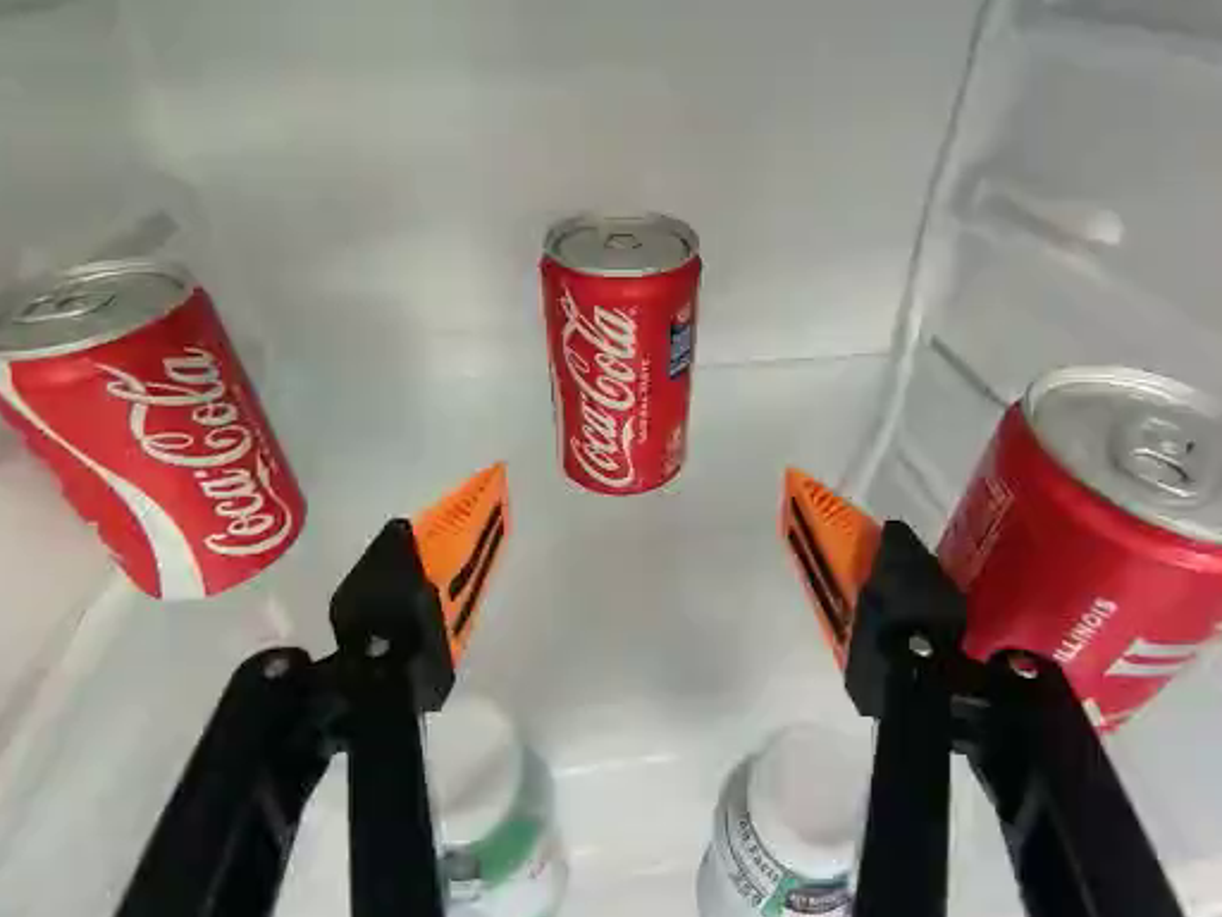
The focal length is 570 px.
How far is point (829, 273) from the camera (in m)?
0.322
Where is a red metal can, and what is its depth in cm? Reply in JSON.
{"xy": [110, 364], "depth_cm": 14.6}
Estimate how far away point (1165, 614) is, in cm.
11.2
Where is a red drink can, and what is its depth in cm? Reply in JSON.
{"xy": [1130, 517], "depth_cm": 10.8}
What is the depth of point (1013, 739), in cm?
10.6
